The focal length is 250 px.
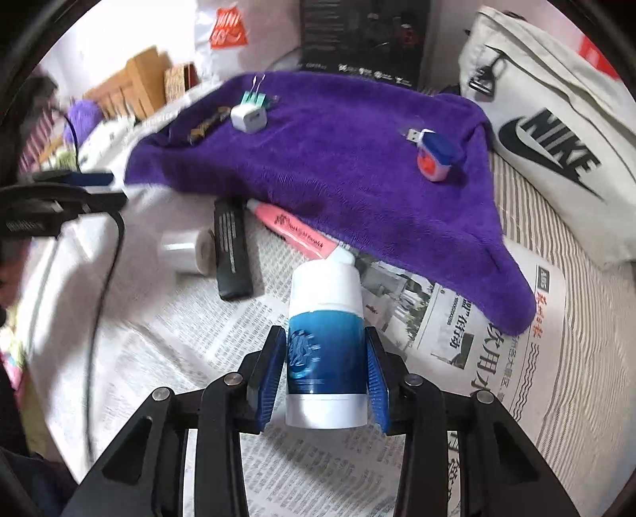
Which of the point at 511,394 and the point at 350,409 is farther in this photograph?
the point at 511,394

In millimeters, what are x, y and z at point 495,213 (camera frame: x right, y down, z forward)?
(110, -36, 125)

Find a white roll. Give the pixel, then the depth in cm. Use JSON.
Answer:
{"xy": [185, 251], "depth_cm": 13.0}

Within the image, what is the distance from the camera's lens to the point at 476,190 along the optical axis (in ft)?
0.470

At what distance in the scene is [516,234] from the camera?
0.531 feet

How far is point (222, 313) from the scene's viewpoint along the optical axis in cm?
13.6

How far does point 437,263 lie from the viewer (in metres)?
0.130

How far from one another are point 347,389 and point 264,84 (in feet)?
1.190

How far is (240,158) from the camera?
0.656 feet

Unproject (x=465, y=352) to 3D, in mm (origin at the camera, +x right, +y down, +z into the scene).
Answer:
(84, 48, 121)

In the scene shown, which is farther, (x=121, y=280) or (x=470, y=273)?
(x=121, y=280)

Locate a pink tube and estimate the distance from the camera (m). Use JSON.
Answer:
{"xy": [296, 231], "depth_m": 0.151}

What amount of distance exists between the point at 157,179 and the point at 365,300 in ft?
0.754

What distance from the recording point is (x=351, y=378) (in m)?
0.088

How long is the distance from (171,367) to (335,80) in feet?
1.091

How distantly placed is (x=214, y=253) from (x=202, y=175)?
0.235 feet

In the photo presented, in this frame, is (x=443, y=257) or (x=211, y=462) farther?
(x=443, y=257)

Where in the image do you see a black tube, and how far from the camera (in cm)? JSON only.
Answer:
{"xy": [231, 249], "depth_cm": 14.5}

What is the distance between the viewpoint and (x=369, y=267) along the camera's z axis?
150mm

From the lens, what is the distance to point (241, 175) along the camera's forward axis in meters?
0.149
